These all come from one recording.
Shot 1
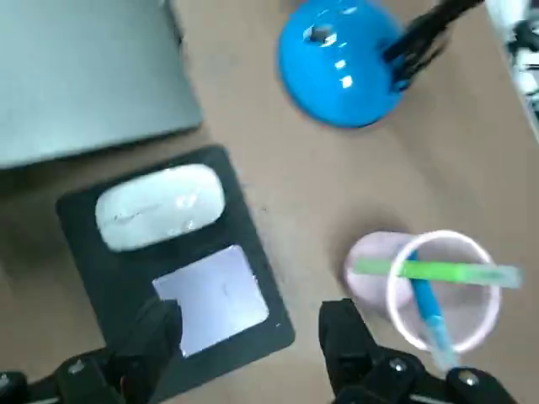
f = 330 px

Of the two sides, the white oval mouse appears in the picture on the left.
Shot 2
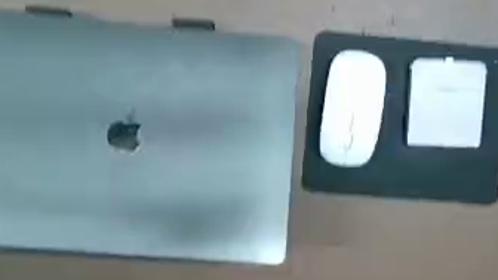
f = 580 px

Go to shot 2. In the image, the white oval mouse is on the right.
